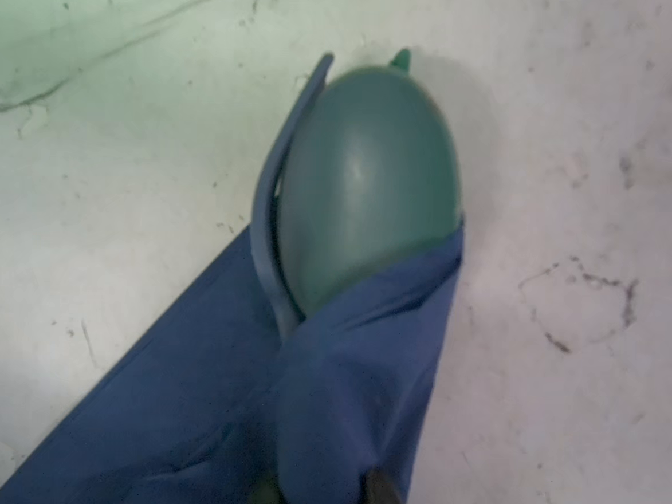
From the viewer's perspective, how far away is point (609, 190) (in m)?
0.09

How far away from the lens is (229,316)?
0.10m

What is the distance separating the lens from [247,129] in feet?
0.33

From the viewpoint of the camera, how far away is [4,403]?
0.346 feet

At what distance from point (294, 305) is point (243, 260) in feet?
0.07

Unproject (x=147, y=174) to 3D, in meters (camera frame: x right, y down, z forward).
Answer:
(-0.051, -0.019, 0.103)

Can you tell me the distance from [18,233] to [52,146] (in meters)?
0.03

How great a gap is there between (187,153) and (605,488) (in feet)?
0.42

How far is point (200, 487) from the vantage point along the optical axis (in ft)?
0.32

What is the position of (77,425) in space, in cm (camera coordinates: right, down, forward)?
(-7.1, 4.5, 10.1)

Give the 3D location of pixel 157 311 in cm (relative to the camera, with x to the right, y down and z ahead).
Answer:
(-4.9, 1.5, 10.2)

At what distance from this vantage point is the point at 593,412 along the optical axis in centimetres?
9.2

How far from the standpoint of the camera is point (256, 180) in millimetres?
100

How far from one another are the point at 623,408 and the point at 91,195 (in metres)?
0.14

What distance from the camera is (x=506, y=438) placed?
0.09m

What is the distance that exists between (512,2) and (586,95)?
0.089ft

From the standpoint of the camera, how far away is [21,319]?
106 mm
